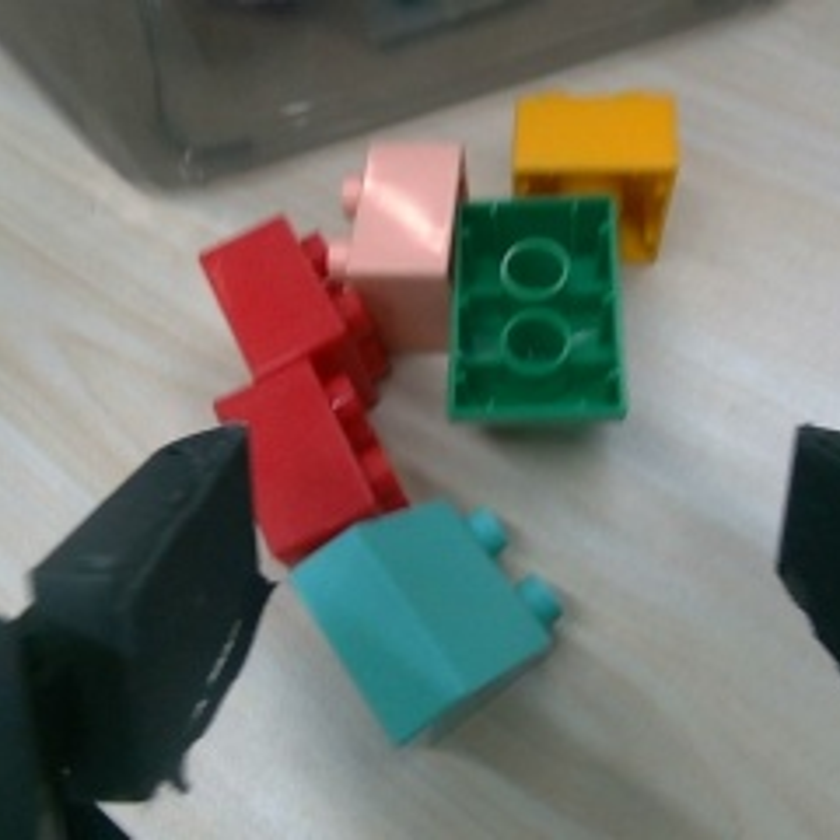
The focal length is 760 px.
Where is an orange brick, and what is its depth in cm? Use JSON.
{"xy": [600, 155], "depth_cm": 14.8}
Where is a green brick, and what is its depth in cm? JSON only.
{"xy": [537, 313], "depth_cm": 14.5}
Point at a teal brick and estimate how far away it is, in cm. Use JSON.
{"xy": [421, 617], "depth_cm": 11.4}
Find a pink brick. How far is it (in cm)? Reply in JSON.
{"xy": [407, 229], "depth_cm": 14.6}
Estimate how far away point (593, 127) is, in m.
0.150
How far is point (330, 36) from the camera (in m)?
0.162
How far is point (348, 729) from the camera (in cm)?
14.0
